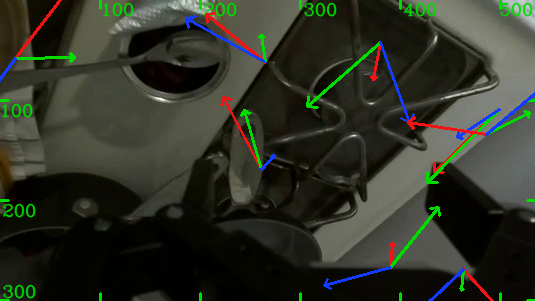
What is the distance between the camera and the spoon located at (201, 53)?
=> Roughly 0.304 m
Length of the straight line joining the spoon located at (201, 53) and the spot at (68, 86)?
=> Roughly 0.151 m
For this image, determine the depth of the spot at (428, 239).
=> Roughly 0.586 m
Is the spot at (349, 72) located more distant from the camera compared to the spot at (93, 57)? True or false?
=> True
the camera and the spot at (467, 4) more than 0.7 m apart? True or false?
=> False
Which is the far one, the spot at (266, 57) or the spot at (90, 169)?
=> The spot at (90, 169)
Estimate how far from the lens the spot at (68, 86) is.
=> Roughly 0.366 m
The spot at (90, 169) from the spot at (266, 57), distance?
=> Roughly 0.236 m
